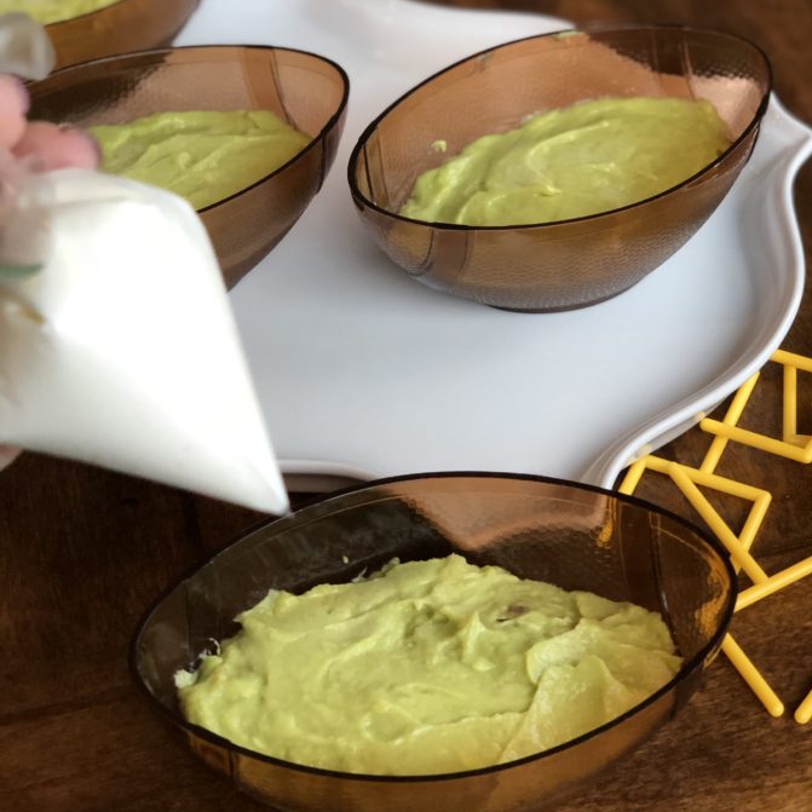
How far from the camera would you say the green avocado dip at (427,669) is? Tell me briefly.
574mm from the camera.
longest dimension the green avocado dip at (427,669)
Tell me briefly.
122mm end to end.
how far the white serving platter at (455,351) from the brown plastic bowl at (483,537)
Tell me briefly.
roughly 102mm
